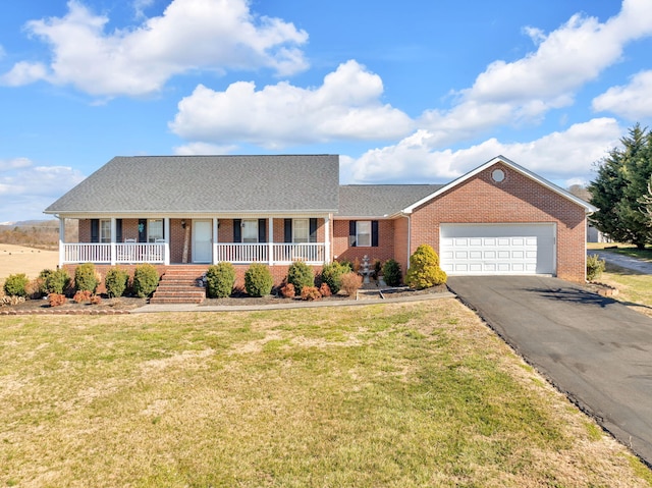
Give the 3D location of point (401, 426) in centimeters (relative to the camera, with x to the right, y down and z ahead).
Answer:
(108, 259, 587)

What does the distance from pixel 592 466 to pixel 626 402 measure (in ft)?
7.13

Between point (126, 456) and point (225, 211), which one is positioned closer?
point (126, 456)

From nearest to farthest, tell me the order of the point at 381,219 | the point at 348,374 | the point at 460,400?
the point at 460,400
the point at 348,374
the point at 381,219

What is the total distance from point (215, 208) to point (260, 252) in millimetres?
2820

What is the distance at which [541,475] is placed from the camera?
15.4ft

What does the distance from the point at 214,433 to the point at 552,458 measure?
173 inches

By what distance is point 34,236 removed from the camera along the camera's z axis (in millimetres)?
54094

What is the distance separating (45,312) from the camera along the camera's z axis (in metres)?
14.8

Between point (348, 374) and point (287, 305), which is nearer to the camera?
point (348, 374)

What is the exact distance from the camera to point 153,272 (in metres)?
17.2

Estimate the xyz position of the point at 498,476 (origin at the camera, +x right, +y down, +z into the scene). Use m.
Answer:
(1.96, 2.63, 4.69)

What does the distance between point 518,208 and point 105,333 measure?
619 inches

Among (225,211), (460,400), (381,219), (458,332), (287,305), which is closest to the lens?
(460,400)

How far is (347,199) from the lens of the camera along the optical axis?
23828 mm

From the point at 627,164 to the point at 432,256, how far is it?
18710 millimetres

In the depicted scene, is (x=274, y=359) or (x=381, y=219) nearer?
(x=274, y=359)

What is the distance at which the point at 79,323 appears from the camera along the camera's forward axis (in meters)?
13.3

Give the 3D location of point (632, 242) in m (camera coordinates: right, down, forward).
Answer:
(21.08, -0.07, 28.45)

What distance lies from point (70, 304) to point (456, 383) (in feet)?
50.6

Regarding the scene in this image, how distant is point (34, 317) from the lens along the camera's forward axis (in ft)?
46.8

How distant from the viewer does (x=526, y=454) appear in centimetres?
509

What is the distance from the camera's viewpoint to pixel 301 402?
679 cm
